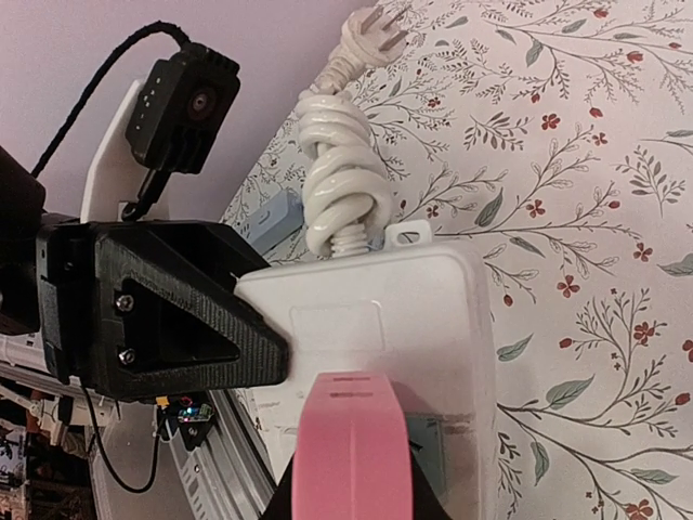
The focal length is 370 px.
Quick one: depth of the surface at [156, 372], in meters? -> approx. 0.117 meters
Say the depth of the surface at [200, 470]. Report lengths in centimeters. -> approx. 36.8 centimeters
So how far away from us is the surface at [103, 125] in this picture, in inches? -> approx. 17.0 inches
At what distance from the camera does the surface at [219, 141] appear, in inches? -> approx. 21.5 inches
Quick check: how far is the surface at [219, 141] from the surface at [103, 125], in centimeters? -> approx. 18.9 centimeters
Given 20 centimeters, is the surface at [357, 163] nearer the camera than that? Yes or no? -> yes
